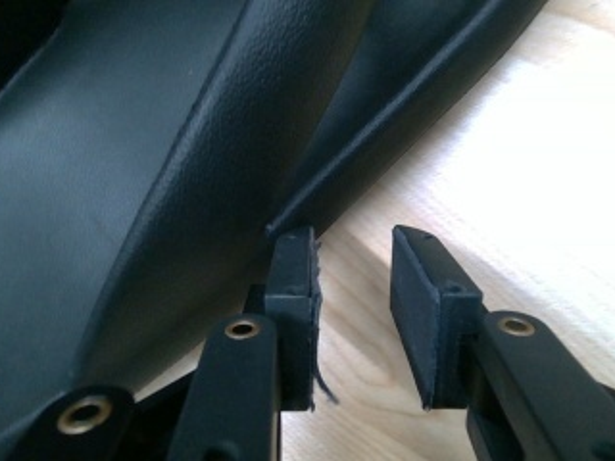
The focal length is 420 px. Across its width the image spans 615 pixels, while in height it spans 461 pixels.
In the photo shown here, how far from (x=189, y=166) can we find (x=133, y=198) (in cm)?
6.6

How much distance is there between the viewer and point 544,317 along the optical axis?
0.360ft

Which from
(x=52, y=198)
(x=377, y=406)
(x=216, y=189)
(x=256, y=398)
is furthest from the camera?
(x=52, y=198)

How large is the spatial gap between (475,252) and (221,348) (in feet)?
0.263

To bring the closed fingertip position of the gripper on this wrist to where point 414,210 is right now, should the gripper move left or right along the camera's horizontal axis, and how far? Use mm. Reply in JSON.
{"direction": "right", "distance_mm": 20}

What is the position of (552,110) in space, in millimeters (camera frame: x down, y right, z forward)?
(-35, 71, 119)

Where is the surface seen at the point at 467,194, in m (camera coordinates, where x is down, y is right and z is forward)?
(-0.010, 0.046, 0.119)

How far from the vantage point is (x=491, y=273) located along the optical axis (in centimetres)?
11.4

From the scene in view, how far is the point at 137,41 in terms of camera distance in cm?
13.9

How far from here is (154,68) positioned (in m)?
0.135

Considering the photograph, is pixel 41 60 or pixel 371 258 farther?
pixel 41 60

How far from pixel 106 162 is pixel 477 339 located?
119mm

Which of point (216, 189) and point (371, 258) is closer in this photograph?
point (216, 189)

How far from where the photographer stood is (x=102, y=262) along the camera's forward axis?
126mm

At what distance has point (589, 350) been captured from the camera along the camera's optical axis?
4.20 inches

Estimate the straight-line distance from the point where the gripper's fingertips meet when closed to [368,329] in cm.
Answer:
2.1

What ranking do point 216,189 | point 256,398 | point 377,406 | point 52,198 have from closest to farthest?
point 256,398 → point 216,189 → point 377,406 → point 52,198

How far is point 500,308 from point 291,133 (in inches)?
3.01

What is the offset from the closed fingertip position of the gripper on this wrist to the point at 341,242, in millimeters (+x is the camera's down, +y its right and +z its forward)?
(-5, -2, 12)

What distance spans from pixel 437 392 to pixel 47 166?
0.446 feet

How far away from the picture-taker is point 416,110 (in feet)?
0.292

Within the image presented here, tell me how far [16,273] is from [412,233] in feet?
0.400

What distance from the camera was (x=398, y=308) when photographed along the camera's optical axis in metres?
0.092

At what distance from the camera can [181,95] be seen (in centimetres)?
13.0

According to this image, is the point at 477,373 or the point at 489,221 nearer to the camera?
the point at 477,373

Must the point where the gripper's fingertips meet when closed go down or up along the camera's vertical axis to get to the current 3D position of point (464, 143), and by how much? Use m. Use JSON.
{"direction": "up", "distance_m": 0.034}

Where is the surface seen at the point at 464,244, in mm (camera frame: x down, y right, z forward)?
(4, 44, 117)
